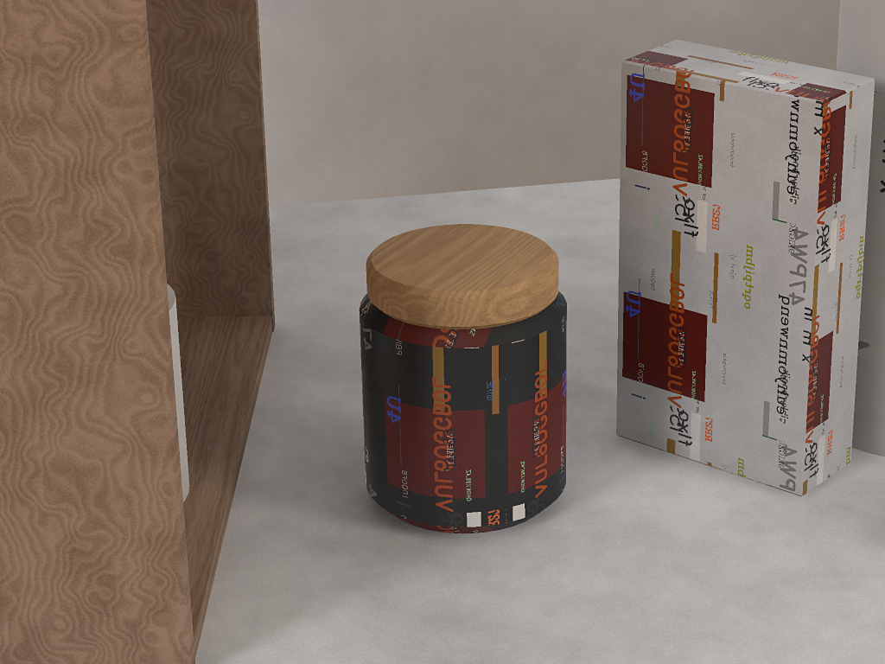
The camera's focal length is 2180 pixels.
> How much distance separates the camera from the spot at (186, 41) in centimeters?
94.7cm
> between the spot at (610, 102) and the spot at (443, 252) which is further from camera
the spot at (610, 102)
> Estimate how far the box at (741, 260) lies from the jar at (464, 377) in the physical scene. Report lengths in centimeters.
11.9cm
